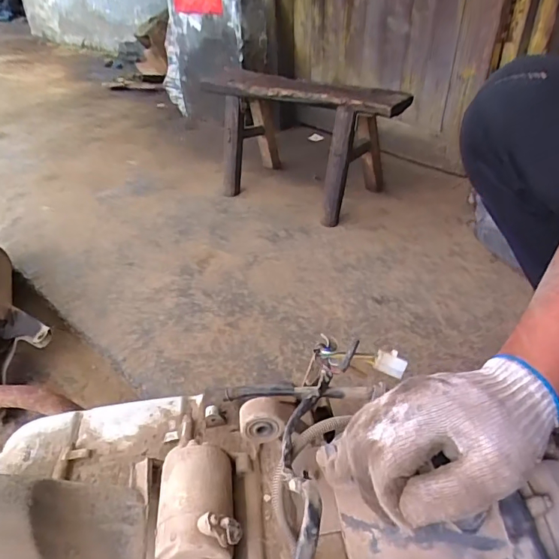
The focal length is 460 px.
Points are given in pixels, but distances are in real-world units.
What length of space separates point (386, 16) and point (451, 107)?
1.056 ft

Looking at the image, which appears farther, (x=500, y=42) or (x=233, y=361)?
(x=500, y=42)

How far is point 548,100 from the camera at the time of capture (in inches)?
16.52

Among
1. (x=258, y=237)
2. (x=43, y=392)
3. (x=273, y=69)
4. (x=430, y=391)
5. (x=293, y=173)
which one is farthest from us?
(x=273, y=69)

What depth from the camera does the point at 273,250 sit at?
1021 mm

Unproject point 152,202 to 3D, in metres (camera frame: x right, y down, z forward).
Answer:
(-0.342, -0.208, 1.242)

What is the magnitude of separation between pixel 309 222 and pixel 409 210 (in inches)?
10.02

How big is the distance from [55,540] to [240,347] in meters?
0.468

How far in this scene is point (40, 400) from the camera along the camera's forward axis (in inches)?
22.56

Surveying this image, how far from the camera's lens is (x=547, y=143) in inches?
16.45

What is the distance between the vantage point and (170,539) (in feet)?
1.083

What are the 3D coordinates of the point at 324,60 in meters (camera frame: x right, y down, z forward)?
(0.143, -0.700, 1.470)

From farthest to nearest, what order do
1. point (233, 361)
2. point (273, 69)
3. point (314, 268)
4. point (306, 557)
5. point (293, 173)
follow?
point (273, 69)
point (293, 173)
point (314, 268)
point (233, 361)
point (306, 557)

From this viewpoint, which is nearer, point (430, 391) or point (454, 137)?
point (430, 391)

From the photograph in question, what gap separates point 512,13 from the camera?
103.9cm

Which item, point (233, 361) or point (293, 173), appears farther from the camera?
point (293, 173)

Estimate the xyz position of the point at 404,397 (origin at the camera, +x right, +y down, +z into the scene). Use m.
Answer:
(0.086, 0.081, 0.315)

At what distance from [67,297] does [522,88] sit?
0.836 m

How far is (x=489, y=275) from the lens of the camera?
89.1cm

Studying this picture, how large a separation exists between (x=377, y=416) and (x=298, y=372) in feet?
1.337

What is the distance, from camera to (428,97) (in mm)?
1255

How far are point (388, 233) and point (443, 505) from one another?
84.3cm

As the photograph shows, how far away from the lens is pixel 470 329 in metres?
0.763
